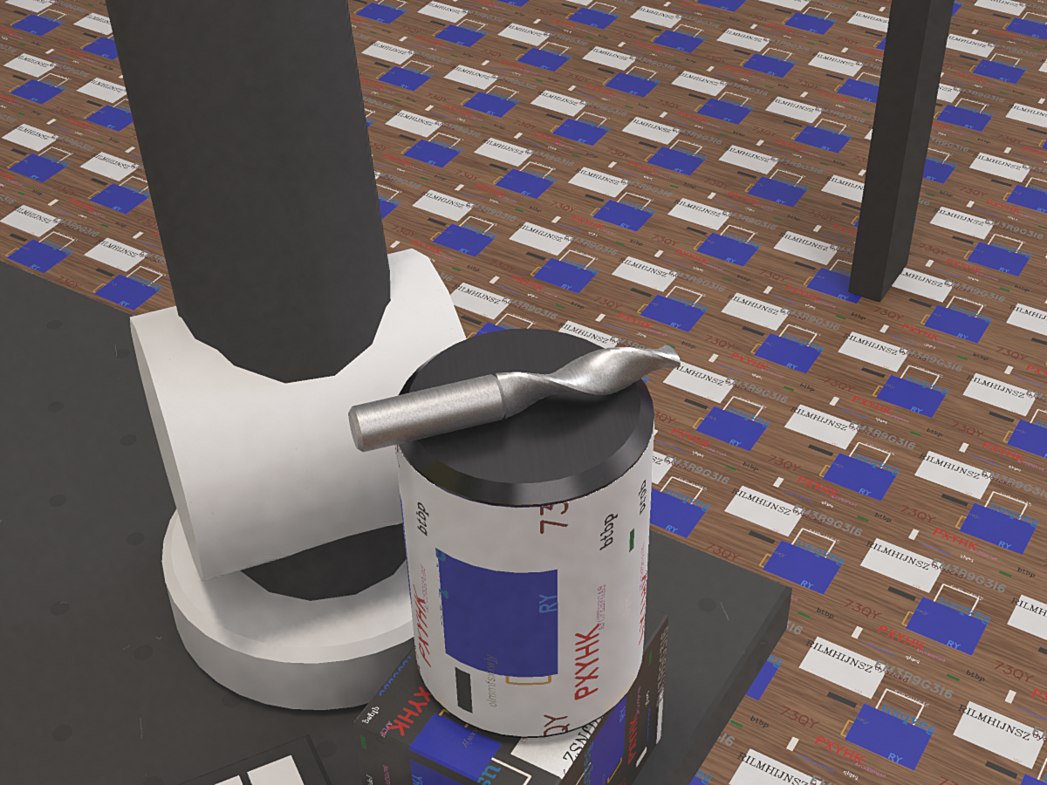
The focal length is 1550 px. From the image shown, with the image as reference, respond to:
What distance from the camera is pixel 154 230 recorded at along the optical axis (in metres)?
2.083

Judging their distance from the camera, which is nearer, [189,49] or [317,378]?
[189,49]

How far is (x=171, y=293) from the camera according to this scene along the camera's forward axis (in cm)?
197.8

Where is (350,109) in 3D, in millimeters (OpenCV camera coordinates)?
(-55, -90, 495)

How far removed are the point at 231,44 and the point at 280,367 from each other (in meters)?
0.108

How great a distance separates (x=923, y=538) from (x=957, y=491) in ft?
0.281

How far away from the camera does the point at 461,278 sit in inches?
78.36

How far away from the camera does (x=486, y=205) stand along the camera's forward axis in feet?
6.937

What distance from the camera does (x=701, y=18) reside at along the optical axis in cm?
250.4

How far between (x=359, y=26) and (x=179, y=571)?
6.668 feet

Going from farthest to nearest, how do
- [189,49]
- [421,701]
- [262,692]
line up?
[262,692], [421,701], [189,49]

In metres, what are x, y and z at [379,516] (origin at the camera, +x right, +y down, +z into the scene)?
(-0.050, 0.044, 0.545)

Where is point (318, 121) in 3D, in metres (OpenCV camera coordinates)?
(-0.064, -0.084, 0.483)

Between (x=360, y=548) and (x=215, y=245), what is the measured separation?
0.429 feet

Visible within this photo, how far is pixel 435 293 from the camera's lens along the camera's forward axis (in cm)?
53.7

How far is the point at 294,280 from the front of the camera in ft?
1.638

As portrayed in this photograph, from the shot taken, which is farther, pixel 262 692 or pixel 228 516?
pixel 262 692

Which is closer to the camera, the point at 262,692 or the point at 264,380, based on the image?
the point at 264,380

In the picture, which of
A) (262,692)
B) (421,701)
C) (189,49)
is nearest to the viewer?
(189,49)

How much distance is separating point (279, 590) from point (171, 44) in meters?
0.211

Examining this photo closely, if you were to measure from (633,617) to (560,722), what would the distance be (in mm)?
40

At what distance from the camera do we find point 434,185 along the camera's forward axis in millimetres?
2154

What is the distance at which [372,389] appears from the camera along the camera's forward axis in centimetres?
52.1
